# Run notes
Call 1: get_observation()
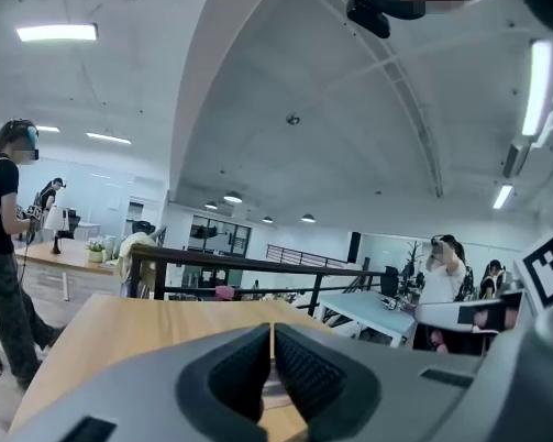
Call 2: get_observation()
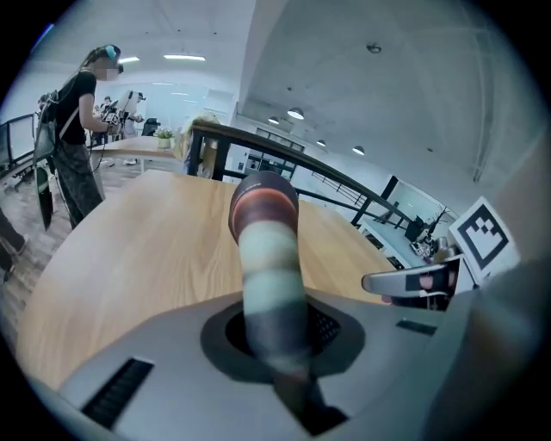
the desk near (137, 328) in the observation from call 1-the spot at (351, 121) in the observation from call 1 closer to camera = the desk near (137, 328) in the observation from call 1
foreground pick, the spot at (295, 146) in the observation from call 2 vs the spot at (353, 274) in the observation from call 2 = the spot at (353, 274) in the observation from call 2
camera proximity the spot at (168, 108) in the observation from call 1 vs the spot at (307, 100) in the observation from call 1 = the spot at (307, 100) in the observation from call 1
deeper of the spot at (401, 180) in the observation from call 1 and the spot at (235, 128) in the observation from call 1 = the spot at (401, 180) in the observation from call 1
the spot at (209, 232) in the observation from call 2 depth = 0.3 m
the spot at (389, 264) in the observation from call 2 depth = 0.5 m
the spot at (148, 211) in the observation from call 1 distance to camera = 4.4 m
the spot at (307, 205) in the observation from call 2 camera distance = 0.8 m
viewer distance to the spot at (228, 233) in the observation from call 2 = 0.3 m
